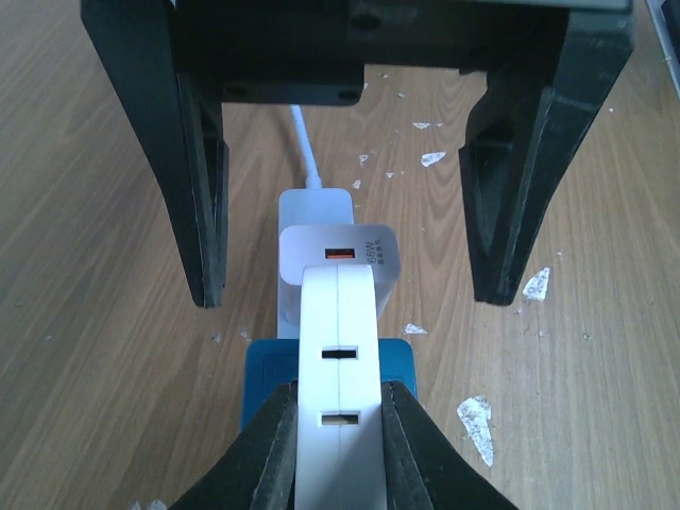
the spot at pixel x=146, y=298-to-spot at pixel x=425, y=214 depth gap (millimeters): 40
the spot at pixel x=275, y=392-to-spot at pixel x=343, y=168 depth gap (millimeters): 214
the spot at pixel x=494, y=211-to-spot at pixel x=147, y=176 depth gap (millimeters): 148
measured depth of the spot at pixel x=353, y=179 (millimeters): 295
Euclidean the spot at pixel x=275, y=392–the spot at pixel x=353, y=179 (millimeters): 227
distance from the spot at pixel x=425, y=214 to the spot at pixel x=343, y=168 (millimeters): 67
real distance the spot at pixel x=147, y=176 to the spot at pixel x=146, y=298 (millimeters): 93
